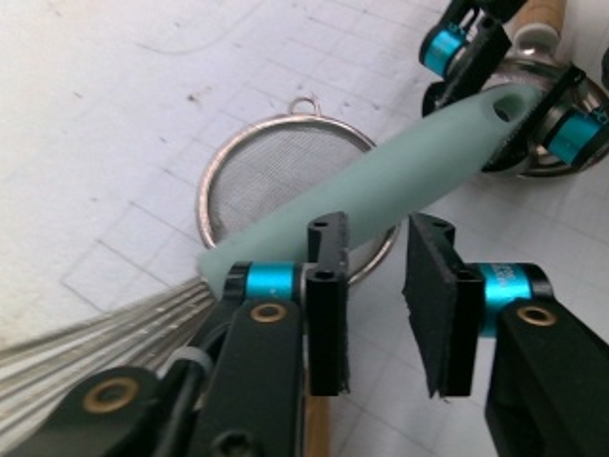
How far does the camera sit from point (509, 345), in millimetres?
64 millimetres.

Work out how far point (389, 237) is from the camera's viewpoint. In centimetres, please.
13 centimetres.

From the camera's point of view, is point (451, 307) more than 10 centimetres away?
No.

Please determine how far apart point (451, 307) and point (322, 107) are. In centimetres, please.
14 centimetres.

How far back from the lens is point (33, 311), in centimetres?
16 centimetres.

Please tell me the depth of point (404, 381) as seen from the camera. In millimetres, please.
133 millimetres.

